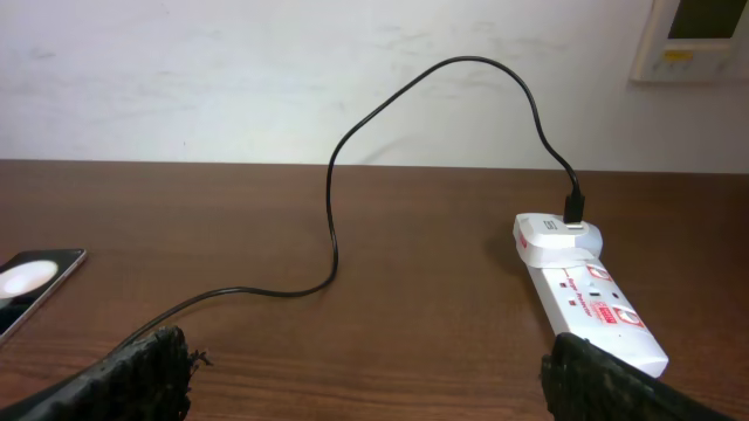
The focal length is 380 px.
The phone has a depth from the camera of 38 cm.
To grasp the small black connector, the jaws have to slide right.
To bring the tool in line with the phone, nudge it left.
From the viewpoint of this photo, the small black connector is 34 cm away.
